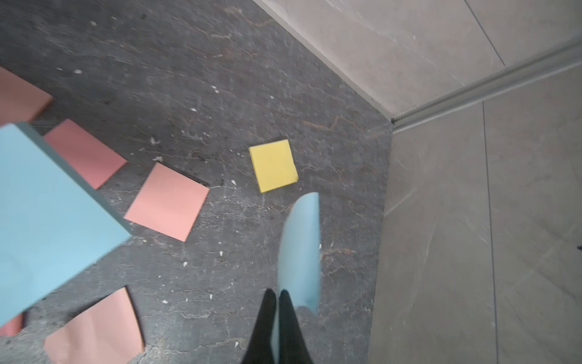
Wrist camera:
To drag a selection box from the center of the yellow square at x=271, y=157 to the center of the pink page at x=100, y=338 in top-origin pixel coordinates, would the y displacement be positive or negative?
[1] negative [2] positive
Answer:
[2] positive
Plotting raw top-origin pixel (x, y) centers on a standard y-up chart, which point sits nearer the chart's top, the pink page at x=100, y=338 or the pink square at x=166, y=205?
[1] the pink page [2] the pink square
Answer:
[1] the pink page
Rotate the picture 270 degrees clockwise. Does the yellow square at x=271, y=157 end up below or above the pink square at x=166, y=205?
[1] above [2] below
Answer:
[1] above
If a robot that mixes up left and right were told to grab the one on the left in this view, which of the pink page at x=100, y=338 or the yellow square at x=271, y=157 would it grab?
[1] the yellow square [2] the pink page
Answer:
[1] the yellow square
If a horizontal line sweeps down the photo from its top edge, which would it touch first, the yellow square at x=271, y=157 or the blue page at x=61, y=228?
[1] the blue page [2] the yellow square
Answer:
[2] the yellow square
